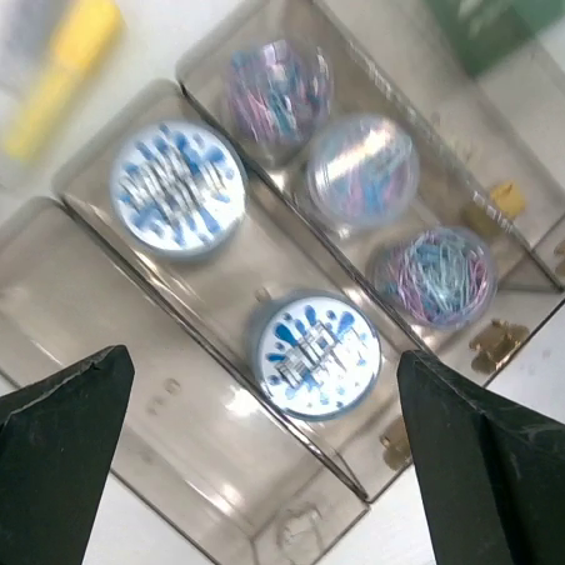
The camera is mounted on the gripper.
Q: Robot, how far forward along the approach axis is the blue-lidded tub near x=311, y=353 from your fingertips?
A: About 0.053 m.
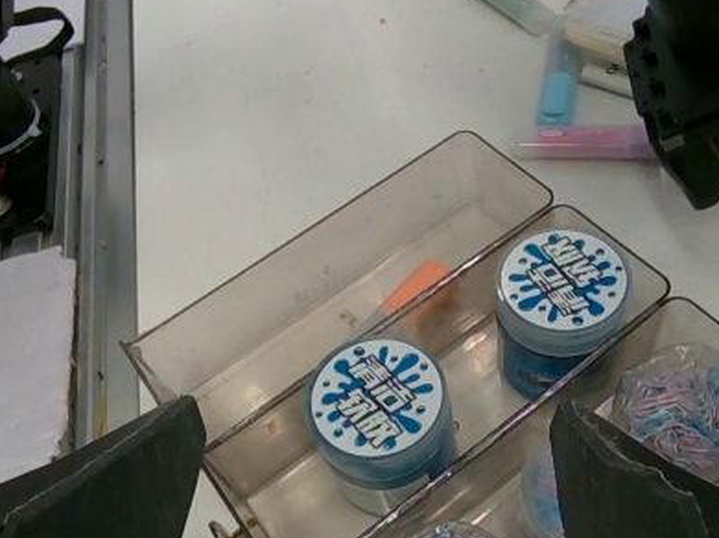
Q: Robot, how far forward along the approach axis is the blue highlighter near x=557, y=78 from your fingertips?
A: About 0.372 m.
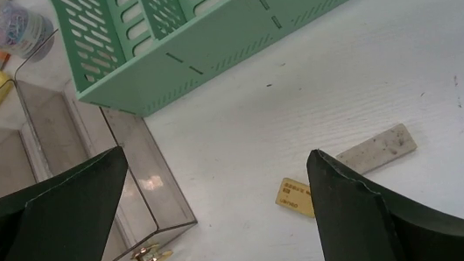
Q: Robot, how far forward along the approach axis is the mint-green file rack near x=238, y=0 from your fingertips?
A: About 0.130 m.
